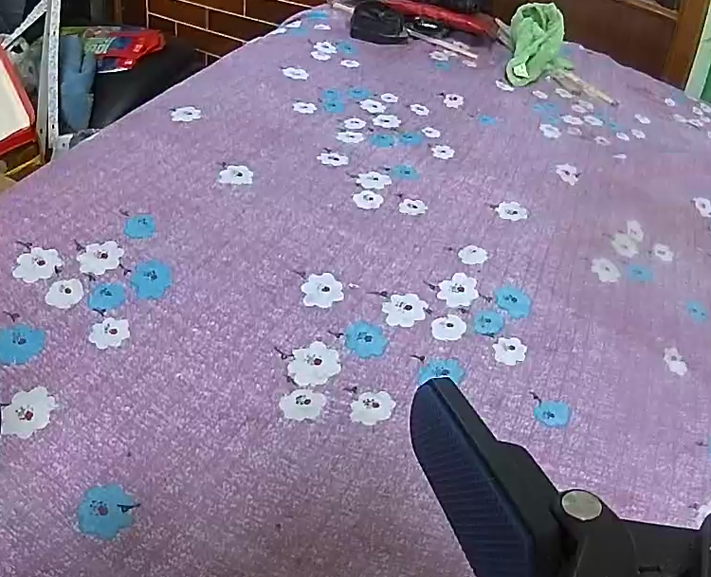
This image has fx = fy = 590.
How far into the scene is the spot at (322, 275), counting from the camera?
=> about 31.2cm
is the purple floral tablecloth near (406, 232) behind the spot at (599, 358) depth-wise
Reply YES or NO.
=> YES
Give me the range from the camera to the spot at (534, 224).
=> about 38.6cm
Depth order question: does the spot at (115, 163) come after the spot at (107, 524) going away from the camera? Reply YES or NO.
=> YES
